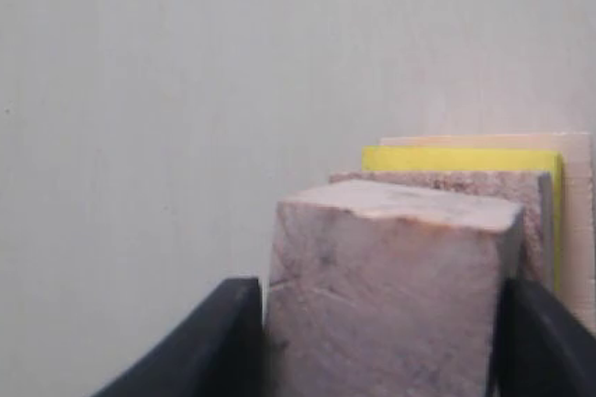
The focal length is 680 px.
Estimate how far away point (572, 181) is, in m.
0.249
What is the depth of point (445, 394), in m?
0.106
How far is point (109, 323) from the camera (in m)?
0.385
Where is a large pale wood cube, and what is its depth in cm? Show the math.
Location: (388, 273)
Opposite edges: (268, 300), (493, 335)
Apparent size = √((493 - 268)² + (335 - 300)²) = 228 px
True size ≈ 3.7 cm
Depth = focal length · true size / apparent size = 680 · 3.7 / 228 = 11.0 cm
